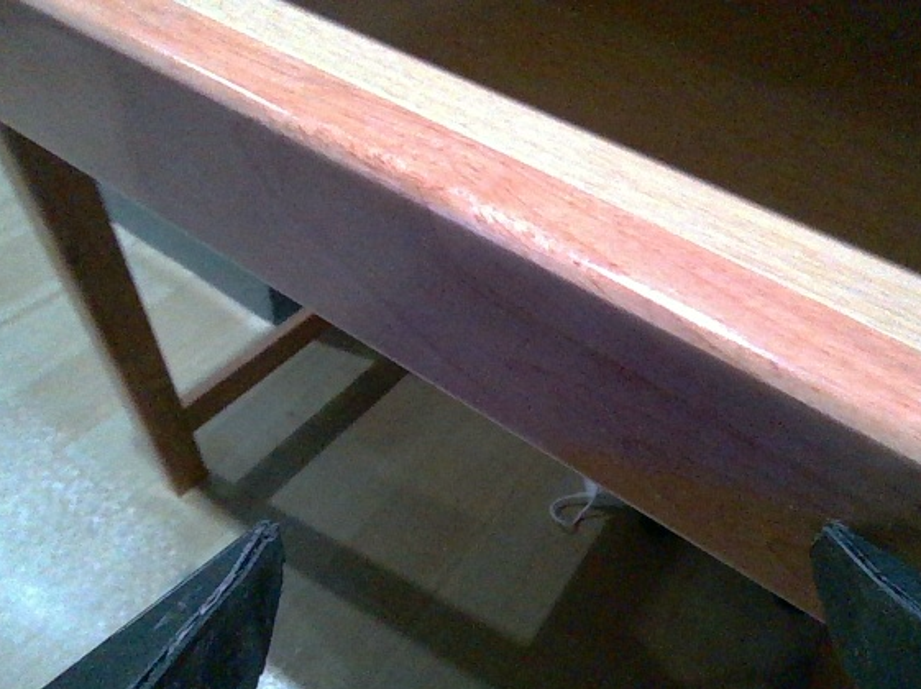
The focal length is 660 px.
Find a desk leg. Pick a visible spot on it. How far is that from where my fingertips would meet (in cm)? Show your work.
Where the fingertips would meet: at (541, 548), depth ≈ 10.0 cm
Desk leg: at (59, 196), depth ≈ 49.7 cm
Forward = object depth - fingertip depth = 49.7 - 10.0 = 39.7 cm
Right of the fingertips ≈ -33.8 cm
Down from the fingertips ≈ -18.1 cm
Distance = sqrt(forward^2 + right^2 + down^2) = sqrt(39.7^2 + (-33.8)^2 + (-18.1)^2) = 55.2 cm
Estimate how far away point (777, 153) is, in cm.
17.3
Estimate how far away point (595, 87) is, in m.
0.182
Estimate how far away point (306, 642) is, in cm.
72.0
